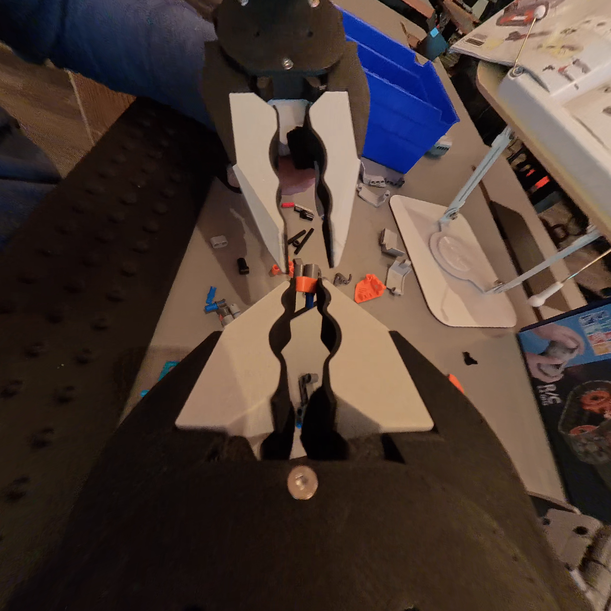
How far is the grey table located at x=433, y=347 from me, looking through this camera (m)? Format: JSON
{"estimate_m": 0.293}

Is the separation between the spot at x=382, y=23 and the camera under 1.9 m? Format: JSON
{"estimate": true}

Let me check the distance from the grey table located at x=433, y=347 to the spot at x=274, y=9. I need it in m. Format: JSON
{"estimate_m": 0.309}

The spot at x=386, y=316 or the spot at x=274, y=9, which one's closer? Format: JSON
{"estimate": "spot at x=274, y=9"}

